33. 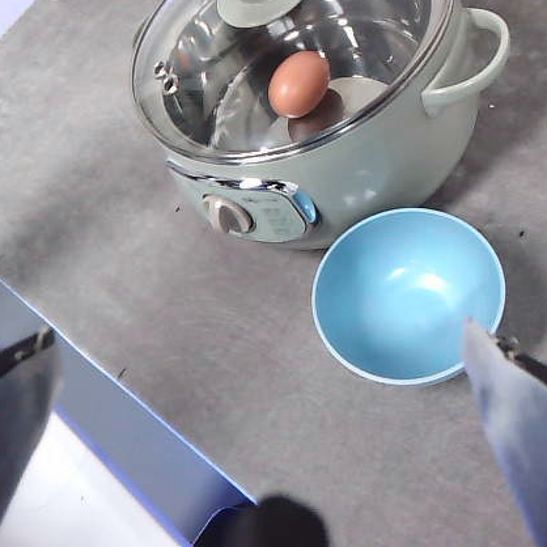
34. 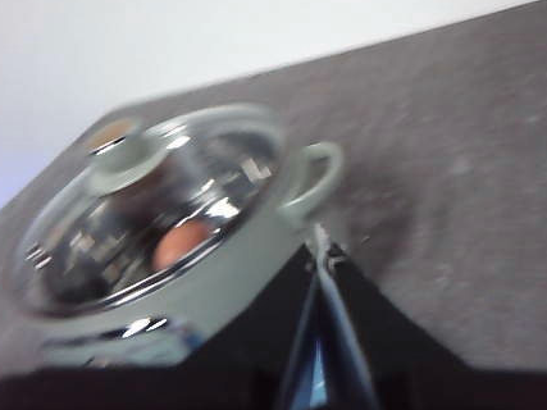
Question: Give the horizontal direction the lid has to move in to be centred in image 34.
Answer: Right.

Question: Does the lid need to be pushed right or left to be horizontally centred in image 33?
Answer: Left.

